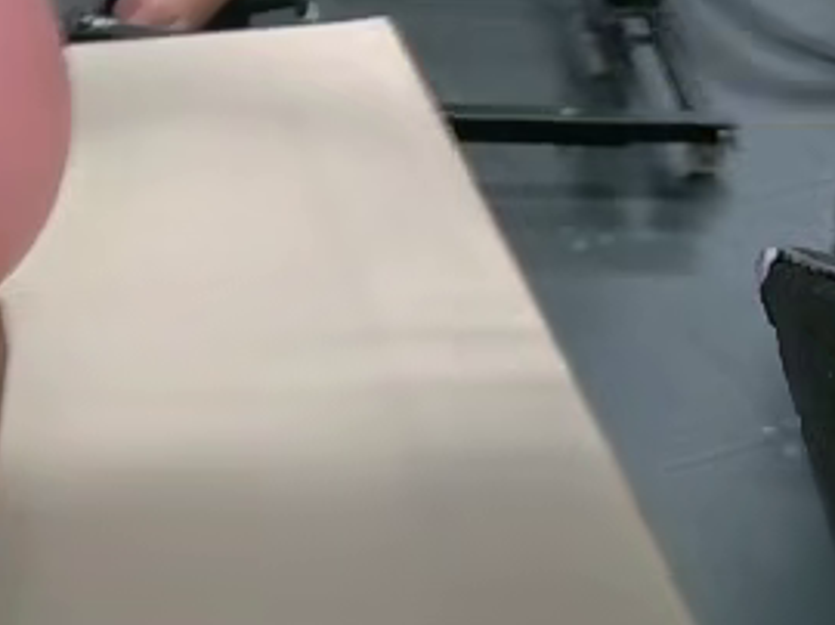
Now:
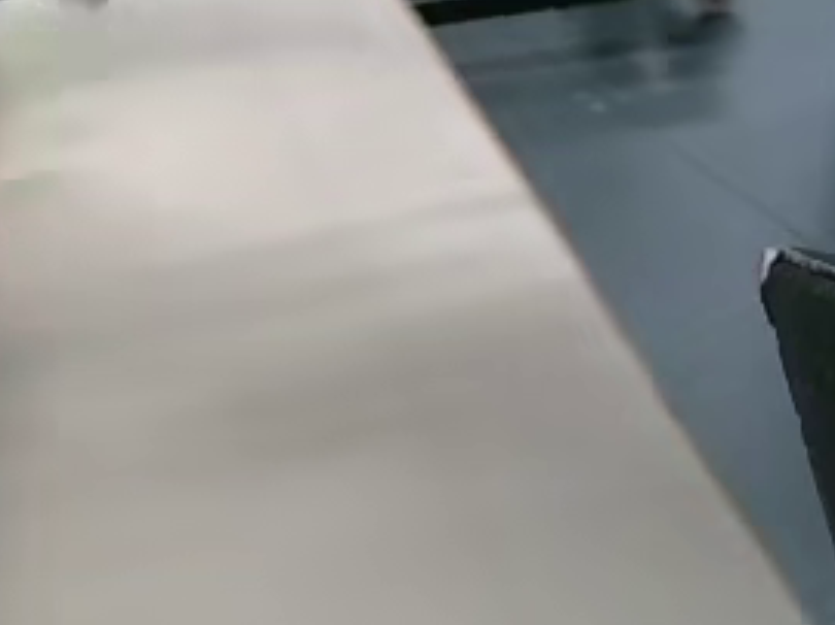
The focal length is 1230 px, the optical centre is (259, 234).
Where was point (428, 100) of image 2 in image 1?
[454, 203]
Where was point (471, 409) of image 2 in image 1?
[467, 483]
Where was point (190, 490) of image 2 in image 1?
[202, 515]
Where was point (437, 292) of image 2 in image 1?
[446, 375]
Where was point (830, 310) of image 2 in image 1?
on the gripper
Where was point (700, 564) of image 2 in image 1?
out of view
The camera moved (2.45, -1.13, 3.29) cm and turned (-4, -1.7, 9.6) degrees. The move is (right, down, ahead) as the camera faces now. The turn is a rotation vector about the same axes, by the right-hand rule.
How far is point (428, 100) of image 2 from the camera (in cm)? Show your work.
Same point in image 1: (454, 203)
Lens distortion: small
Corrected for the turn = (454, 203) rotated by (4, 1.7, -9.6) degrees = (477, 81)
Shift in x = 477 − 428 = 49 px
Pixels from centre = 477 − 259 = 218 px
Depth = (focal length × move right − pixels from centre × move ahead) ÷ shift = (1230 × 2.45 − 218 × 3.29) ÷ 49 = (3013.5 − 717.22) ÷ 49 = 2296.28 ÷ 49 = 46.9 cm
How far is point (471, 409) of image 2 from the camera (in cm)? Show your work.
Same point in image 1: (467, 483)
Lens distortion: small
Corrected for the turn = (467, 483) rotated by (4, 1.7, -9.6) degrees = (534, 355)
Shift in x = 534 − 471 = 63 px
Pixels from centre = 534 − 259 = 275 px
Depth = (focal length × move right − pixels from centre × move ahead) ÷ shift = (1230 × 2.45 − 275 × 3.29) ÷ 63 = (3013.5 − 904.75) ÷ 63 = 2108.75 ÷ 63 = 33.5 cm
